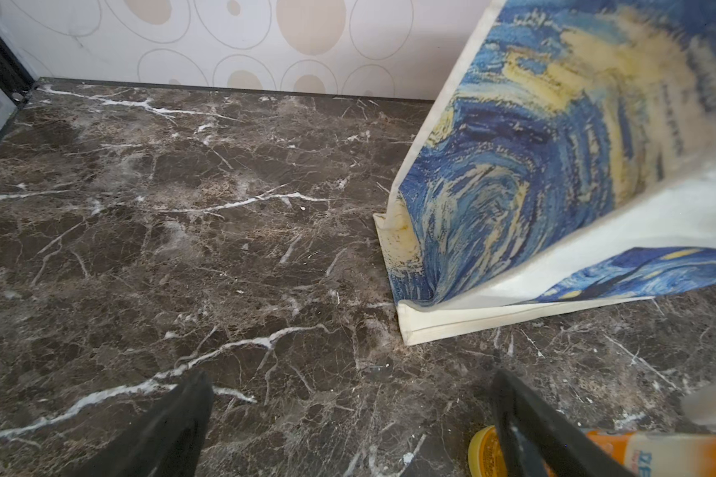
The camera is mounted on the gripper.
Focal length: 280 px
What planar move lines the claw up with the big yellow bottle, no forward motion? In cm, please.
13.6 centimeters to the right, 5.2 centimeters down
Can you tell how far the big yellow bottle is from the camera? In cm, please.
Approximately 12.3 centimeters
